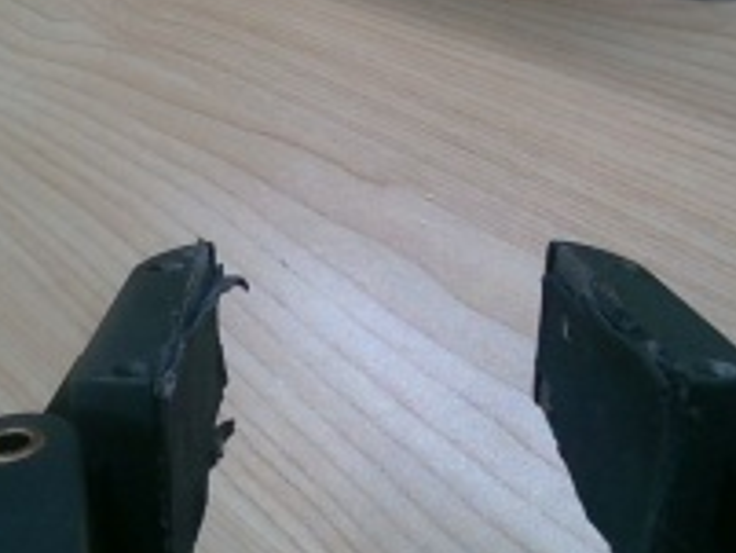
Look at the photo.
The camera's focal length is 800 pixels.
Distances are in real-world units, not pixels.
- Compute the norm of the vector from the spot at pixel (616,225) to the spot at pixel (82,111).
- 17.4 centimetres
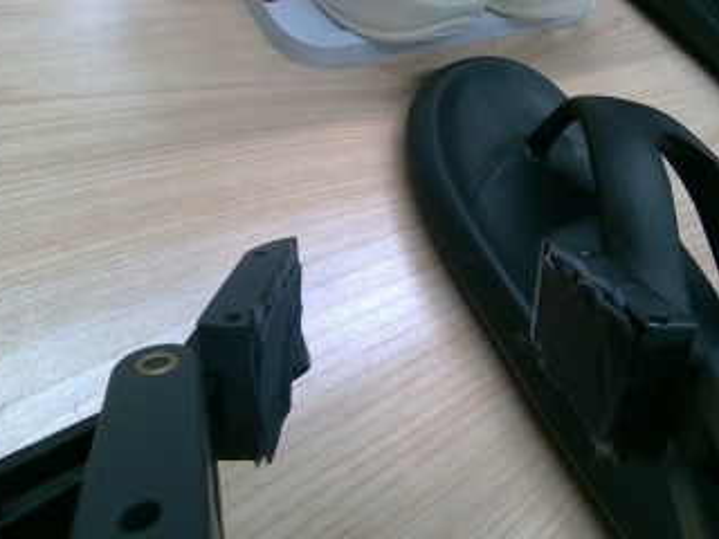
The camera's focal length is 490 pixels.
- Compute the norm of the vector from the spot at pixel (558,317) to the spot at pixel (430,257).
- 10.4 centimetres
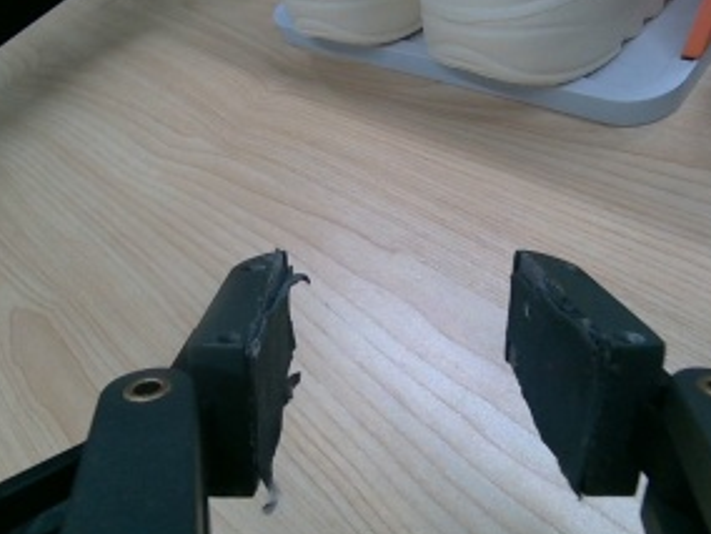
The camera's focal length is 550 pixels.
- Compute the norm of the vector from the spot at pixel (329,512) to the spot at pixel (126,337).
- 12.3 centimetres
